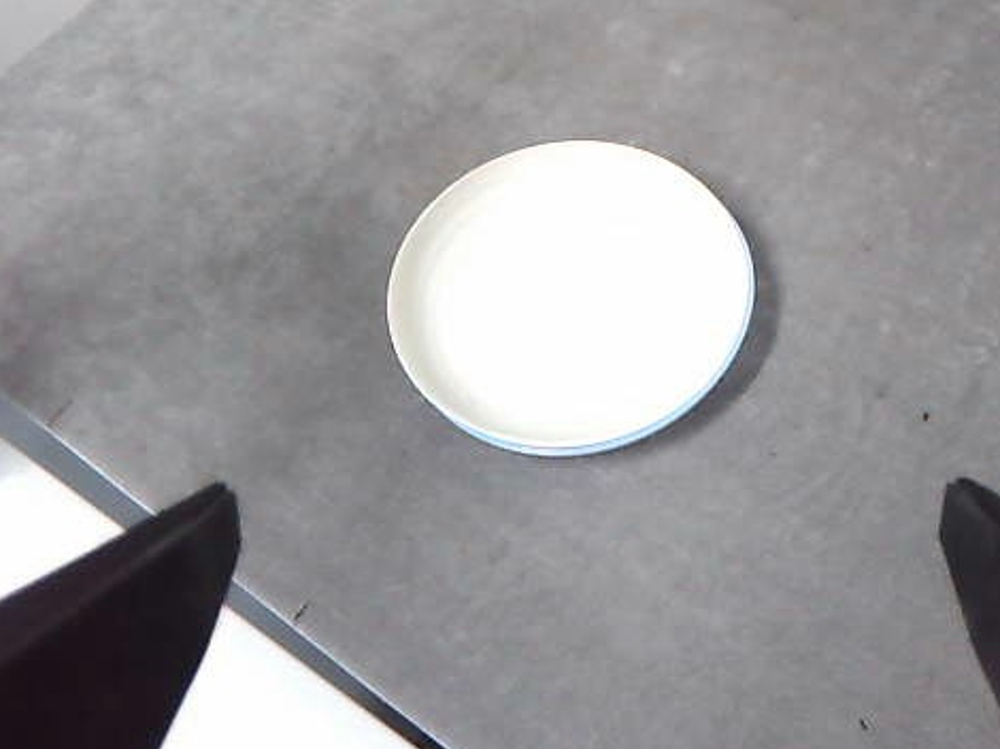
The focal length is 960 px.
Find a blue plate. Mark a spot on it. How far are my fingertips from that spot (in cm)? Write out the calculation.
Where the fingertips would meet: pixel (597, 512), depth ≈ 12.3 cm
Blue plate: pixel (711, 375), depth ≈ 49.8 cm
Ahead = object depth − fingertip depth = 49.8 − 12.3 = 37.5 cm
Right of the fingertips ≈ 6.2 cm
Down from the fingertips ≈ 1.9 cm
Distance = √(ahead² + right² + down²) = √(37.5² + 6.2² + 1.9²) = 38.1 cm
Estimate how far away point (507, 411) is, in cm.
51.2
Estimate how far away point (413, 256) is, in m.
0.57
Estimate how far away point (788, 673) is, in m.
0.43
